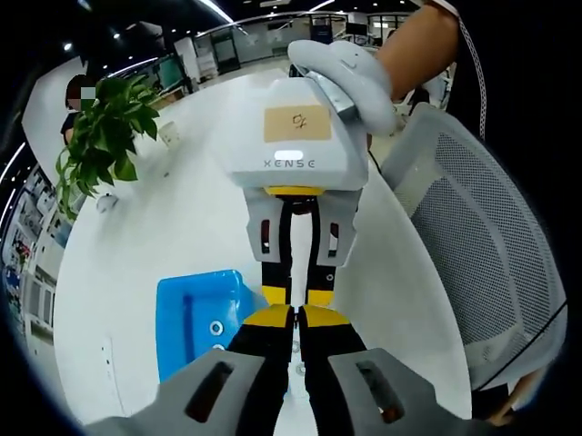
Who's farther from the camera here, the spot at pixel (170,300) or the spot at pixel (160,317)?
The spot at pixel (170,300) sits farther back.
Checking: how far is the container at (186,313) from my camera right now (inches)?
Around 8.4 inches.
Check which of the spot at pixel (196,170) and the spot at pixel (378,291) is farther from the camera.
the spot at pixel (196,170)
Does the gap between the lens and the spot at pixel (395,218) exceed 6 inches? (Y/N)
Y
Relative to the camera, is the spot at pixel (157,350) nearer than the spot at pixel (245,209)? (Y/N)
Y
Work out how far the spot at pixel (378,291) is from the spot at pixel (196,170). Report lengths in inches.
Estimated: 17.5 inches.
How far is the container at (186,313) to the spot at pixel (160,317) (inches)?
~1.9 inches
